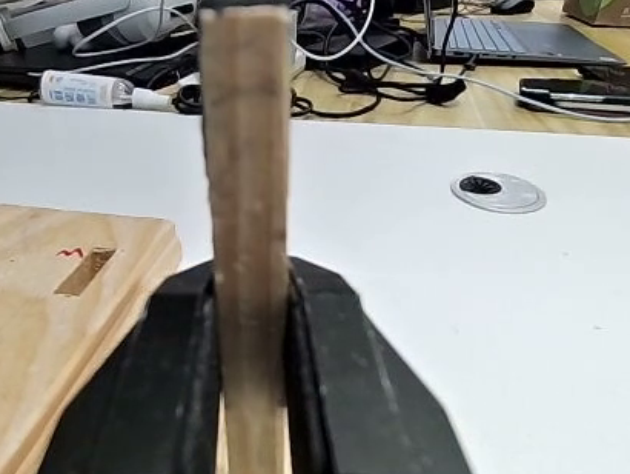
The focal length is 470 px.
Between the surface at column 182, row 117 and the surface at column 126, row 3, the nearer to the camera turns out to be the surface at column 182, row 117.
The Euclidean distance from the surface at column 77, row 182 to the surface at column 225, row 2 measures 31.2cm.
The camera is separated from the surface at column 561, row 194 by 34.0cm.
The distance from the surface at column 182, row 117 to the surface at column 341, row 208 is 22.6cm.
The distance between the lens and the surface at column 225, row 2 is 6.3cm.
A string stretched from the surface at column 561, row 194 to the surface at column 96, row 137 would measure 37.3cm.
